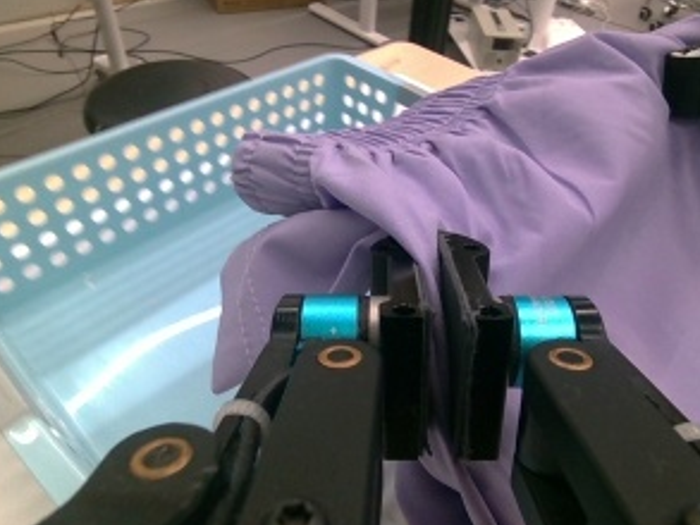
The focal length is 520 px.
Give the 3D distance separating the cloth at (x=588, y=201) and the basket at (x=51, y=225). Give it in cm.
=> roughly 28.7 centimeters
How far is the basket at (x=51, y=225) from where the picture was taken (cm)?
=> About 30.6 centimeters.
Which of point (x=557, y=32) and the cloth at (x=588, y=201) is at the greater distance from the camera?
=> Point (x=557, y=32) is farther.
